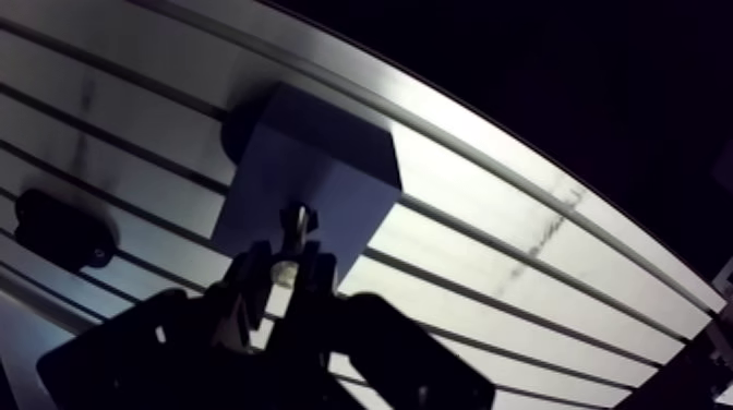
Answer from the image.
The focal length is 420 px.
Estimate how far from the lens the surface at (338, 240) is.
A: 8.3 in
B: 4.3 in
A
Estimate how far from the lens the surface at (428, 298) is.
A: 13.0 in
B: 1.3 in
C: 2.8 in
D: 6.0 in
A
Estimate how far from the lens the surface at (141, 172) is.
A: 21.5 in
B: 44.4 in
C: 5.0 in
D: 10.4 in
D
